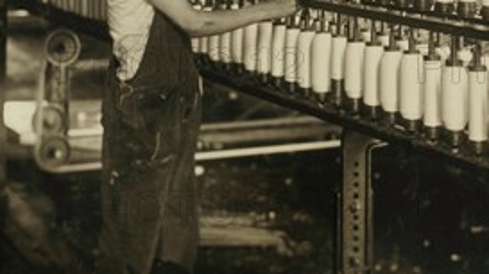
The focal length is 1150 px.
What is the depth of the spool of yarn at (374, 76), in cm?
409.4
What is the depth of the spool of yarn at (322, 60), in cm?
439.5
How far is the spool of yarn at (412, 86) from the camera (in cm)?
385.9
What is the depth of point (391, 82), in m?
3.98
